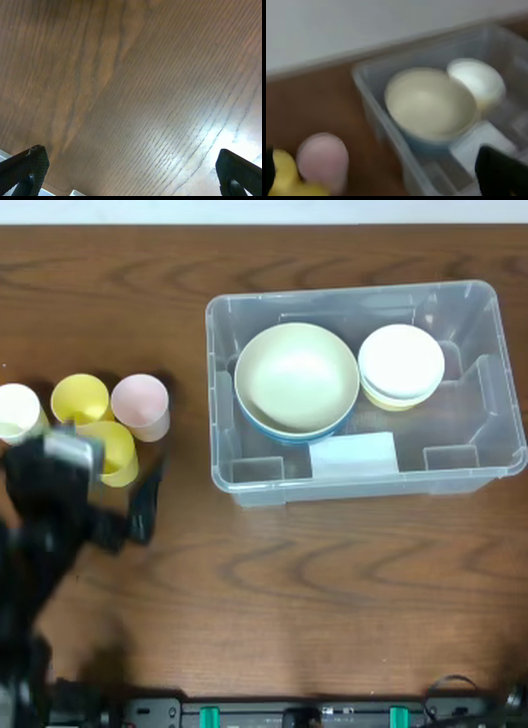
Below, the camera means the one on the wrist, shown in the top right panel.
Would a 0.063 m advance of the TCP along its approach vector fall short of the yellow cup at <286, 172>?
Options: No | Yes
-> Yes
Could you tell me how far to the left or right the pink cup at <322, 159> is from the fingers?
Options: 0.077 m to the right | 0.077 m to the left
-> 0.077 m to the left
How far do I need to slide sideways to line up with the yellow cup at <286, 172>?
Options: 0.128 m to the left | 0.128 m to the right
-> 0.128 m to the left
